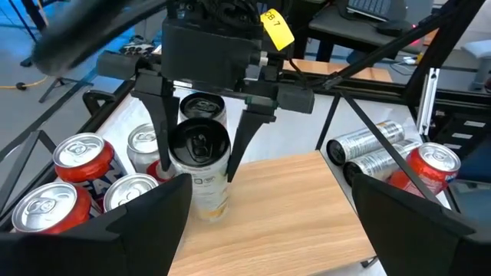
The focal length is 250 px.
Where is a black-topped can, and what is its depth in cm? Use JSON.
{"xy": [201, 172], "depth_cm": 22.0}
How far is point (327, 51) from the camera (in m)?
1.332
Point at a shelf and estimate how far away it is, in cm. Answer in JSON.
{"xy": [308, 218], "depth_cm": 36.4}
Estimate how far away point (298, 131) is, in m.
0.559
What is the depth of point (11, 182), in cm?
24.3
